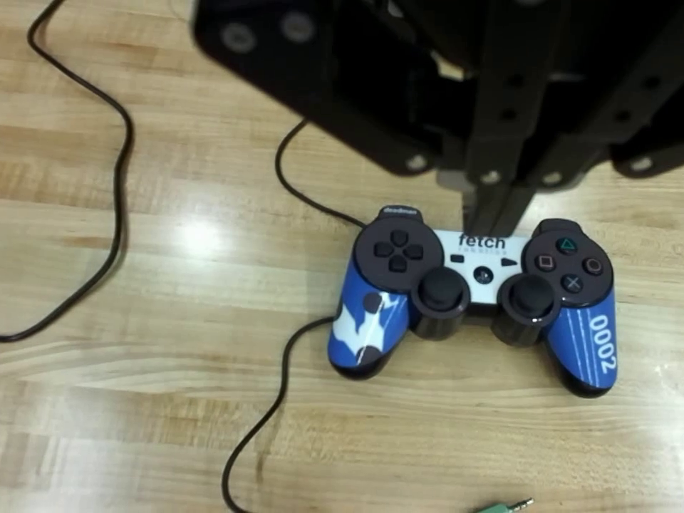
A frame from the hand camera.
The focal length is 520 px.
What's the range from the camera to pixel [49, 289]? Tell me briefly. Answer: Its depth is about 255 mm.
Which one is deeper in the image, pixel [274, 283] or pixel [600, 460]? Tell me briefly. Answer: Pixel [274, 283], I'd say.
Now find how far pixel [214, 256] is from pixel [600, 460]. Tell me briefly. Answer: It's about 202 mm.
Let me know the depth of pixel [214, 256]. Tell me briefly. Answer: About 266 mm.
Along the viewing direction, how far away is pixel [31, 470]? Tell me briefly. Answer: About 224 mm from the camera.
